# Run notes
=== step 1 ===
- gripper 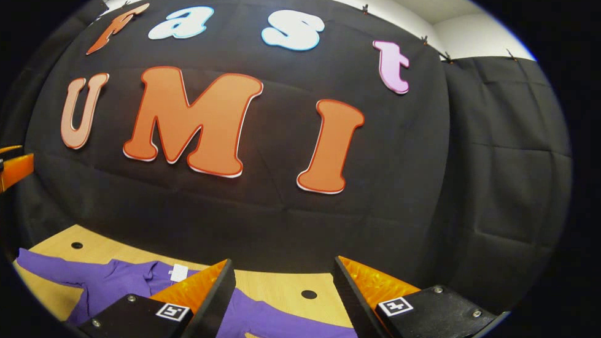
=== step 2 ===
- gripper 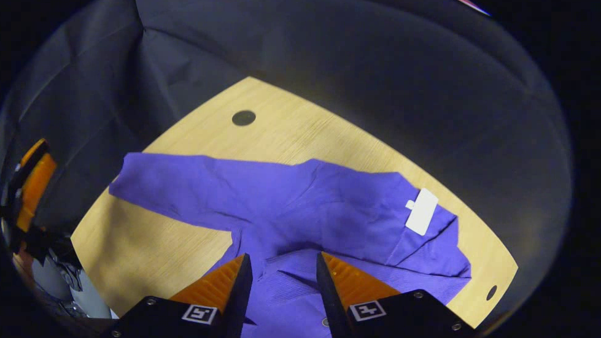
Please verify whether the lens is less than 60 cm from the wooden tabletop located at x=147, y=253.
Yes
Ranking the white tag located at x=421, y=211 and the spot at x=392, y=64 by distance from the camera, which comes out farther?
The white tag located at x=421, y=211
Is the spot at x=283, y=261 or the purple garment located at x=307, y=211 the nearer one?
The spot at x=283, y=261
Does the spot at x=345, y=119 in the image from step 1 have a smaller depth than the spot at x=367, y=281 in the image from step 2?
No
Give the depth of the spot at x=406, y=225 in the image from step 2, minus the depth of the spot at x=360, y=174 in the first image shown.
-29.6 cm
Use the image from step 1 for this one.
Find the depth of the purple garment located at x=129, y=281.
27.9 cm
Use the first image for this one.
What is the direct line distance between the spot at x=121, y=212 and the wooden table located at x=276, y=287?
59.5 cm
